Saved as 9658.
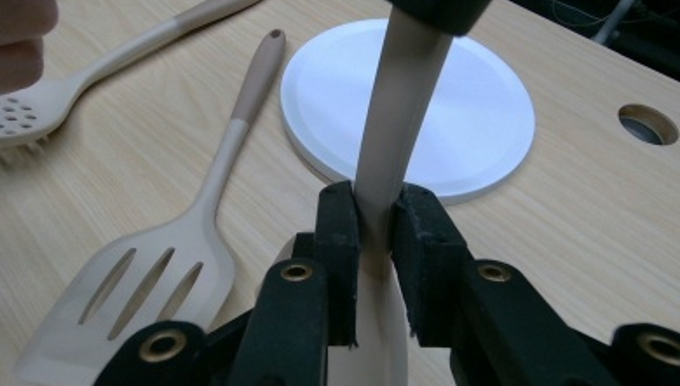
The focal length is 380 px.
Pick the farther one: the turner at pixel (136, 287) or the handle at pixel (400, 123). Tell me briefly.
The farther one is the turner.
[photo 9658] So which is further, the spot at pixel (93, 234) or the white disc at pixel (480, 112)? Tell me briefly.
It would be the white disc at pixel (480, 112).
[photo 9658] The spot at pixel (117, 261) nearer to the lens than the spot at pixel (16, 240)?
Yes.
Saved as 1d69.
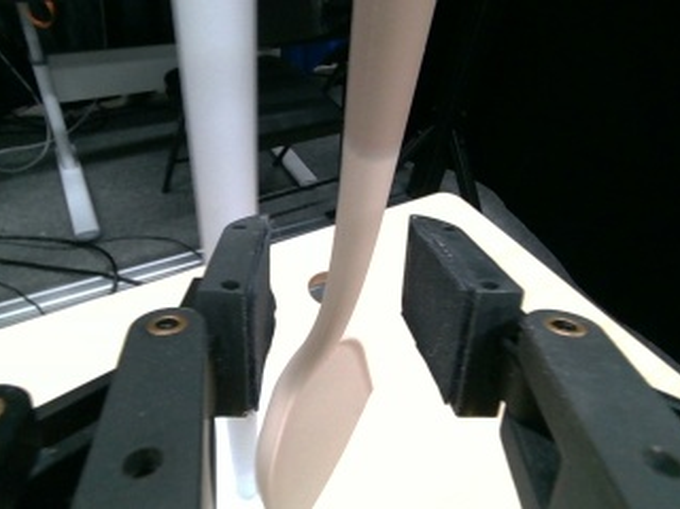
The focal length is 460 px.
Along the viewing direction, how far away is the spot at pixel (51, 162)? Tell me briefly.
The depth is 1574 millimetres.
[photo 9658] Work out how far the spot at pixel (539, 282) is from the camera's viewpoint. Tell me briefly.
Estimated at 241 millimetres.
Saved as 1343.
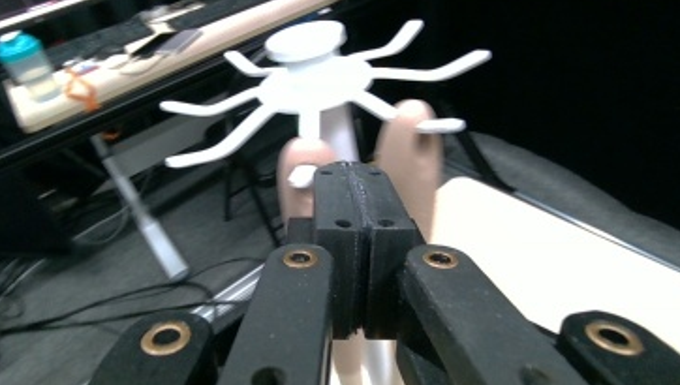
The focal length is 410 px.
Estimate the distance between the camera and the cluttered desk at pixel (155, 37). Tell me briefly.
The depth is 1231 millimetres.
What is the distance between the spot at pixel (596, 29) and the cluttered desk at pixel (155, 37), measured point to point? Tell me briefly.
I get 1255 millimetres.
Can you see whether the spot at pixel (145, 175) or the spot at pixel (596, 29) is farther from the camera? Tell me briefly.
Probably the spot at pixel (145, 175).
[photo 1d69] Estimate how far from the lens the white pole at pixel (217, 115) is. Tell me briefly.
119 millimetres, roughly.
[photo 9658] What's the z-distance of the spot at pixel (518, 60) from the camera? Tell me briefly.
Its depth is about 369 millimetres.
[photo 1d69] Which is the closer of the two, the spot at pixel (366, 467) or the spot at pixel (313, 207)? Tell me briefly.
The spot at pixel (366, 467) is in front.
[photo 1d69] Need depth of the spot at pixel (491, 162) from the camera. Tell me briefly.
Maybe 1513 millimetres.
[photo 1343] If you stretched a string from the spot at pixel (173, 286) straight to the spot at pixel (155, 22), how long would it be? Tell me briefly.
Somewhere around 923 millimetres.
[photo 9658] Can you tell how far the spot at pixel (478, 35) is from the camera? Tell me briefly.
About 387 millimetres.
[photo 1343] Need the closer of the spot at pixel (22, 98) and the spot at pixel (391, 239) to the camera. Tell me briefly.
The spot at pixel (391, 239) is closer.
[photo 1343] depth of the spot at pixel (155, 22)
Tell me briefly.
1339 millimetres or so.
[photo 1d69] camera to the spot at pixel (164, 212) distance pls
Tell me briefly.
The depth is 1471 millimetres.
